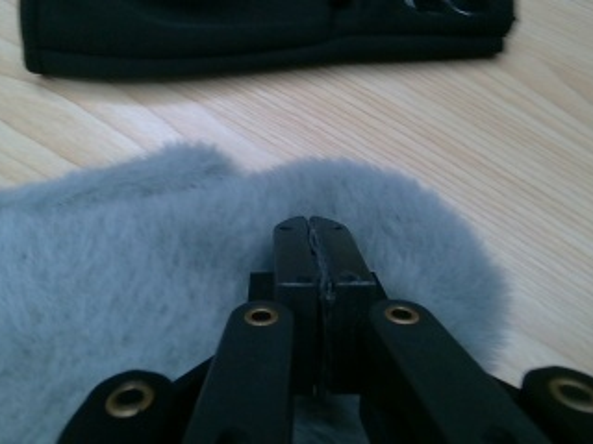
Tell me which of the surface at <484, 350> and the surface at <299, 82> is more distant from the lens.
the surface at <299, 82>
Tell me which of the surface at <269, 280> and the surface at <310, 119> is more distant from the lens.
the surface at <310, 119>
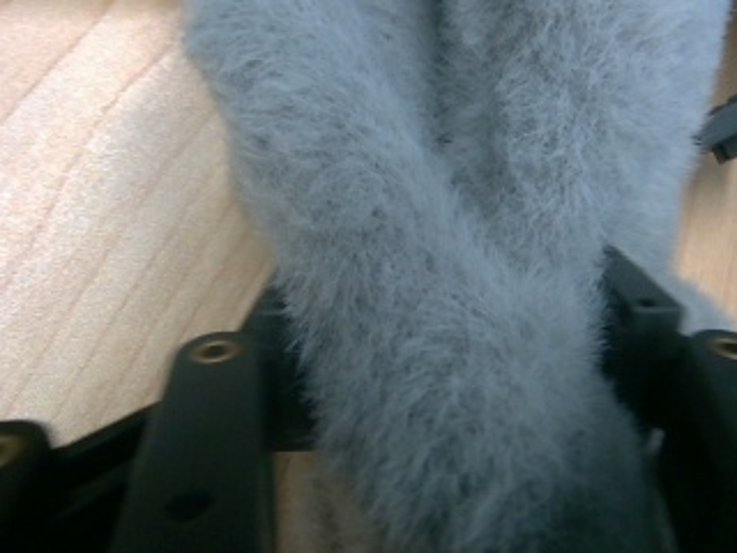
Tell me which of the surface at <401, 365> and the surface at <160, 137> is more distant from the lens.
the surface at <160, 137>
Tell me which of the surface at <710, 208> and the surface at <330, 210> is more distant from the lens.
the surface at <710, 208>
